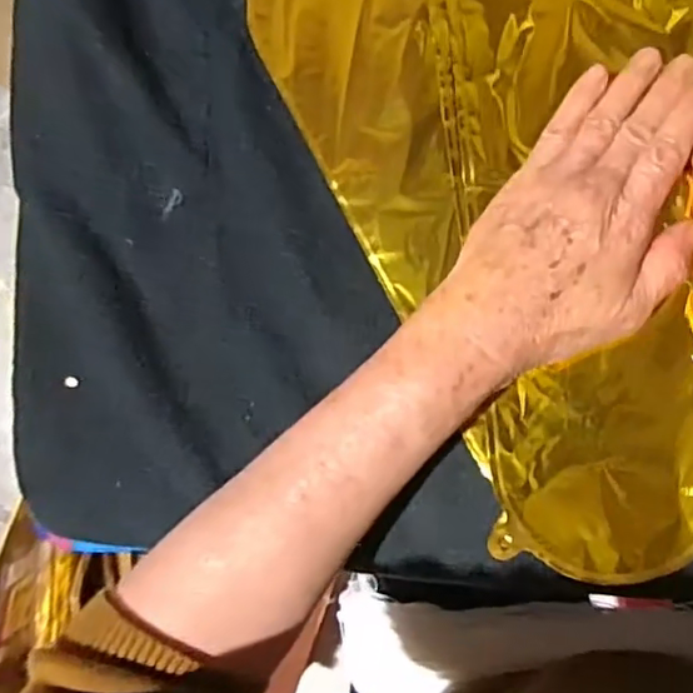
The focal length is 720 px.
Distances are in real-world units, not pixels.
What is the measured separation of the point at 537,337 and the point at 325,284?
0.123m

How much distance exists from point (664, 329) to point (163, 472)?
10.89 inches

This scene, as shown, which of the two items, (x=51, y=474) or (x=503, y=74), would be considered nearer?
(x=503, y=74)

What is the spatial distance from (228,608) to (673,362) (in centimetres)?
23.6

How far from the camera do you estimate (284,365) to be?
40.0cm

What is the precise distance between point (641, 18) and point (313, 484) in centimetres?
28.8

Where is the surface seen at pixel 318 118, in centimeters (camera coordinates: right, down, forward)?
(-1.2, -12.4, 39.7)

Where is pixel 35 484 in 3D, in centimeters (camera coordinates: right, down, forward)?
(-16.1, 7.4, 43.9)

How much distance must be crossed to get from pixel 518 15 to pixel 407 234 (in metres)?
0.131

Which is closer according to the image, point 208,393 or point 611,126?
point 611,126

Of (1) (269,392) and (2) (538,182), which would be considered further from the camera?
(1) (269,392)

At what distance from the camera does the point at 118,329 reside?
428mm

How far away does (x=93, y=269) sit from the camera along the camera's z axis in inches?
17.00

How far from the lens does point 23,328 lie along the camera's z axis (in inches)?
17.48

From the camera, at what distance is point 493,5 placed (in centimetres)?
37.1

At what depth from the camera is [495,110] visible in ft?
1.218

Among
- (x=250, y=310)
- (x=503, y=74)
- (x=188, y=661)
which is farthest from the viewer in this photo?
(x=250, y=310)

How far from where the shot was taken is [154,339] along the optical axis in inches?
16.69

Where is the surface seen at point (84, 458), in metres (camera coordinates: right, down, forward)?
(-0.134, 0.059, 0.429)

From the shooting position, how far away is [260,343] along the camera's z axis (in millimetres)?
405

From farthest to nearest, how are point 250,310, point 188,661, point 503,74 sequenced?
1. point 250,310
2. point 503,74
3. point 188,661

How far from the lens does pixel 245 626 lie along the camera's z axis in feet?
1.078

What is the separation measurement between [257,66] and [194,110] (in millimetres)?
42
